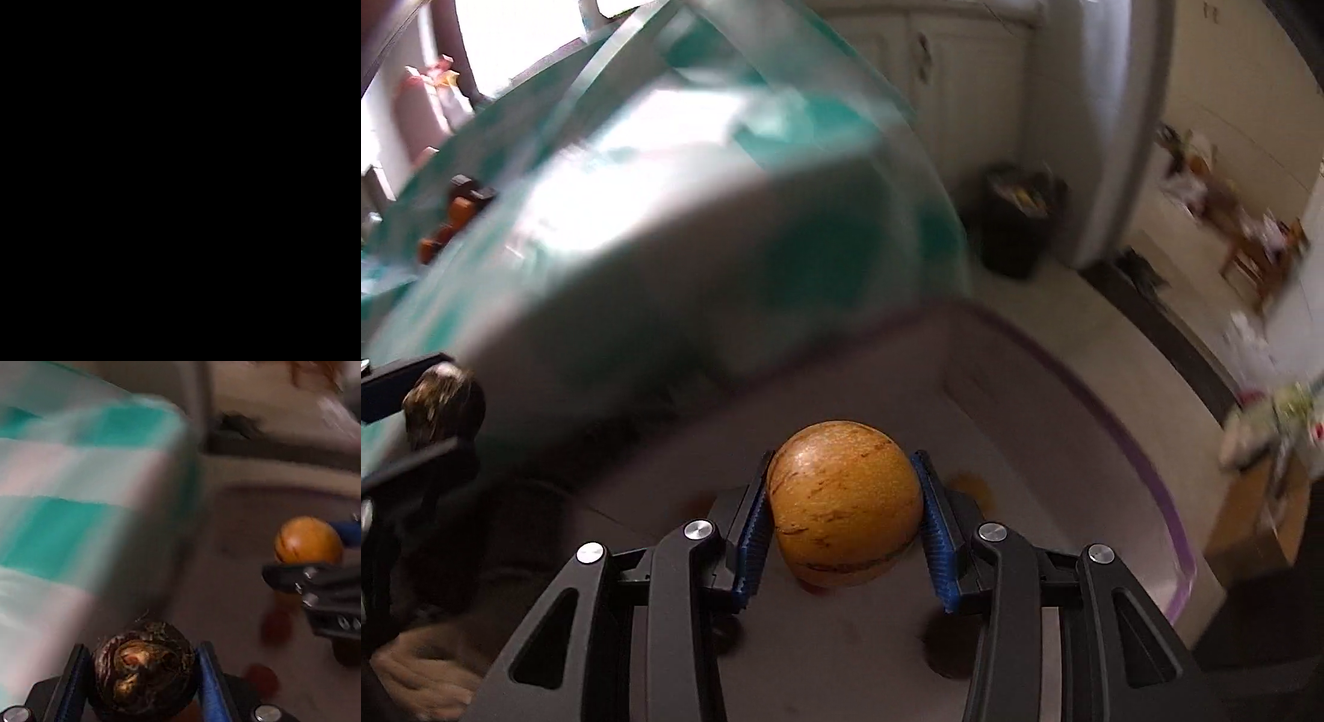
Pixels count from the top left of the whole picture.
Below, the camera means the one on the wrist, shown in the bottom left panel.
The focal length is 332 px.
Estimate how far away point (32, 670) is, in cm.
13.2
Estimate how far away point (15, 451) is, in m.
0.239
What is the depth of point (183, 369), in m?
1.048
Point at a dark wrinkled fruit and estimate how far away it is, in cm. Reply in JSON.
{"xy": [143, 675], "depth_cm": 10.3}
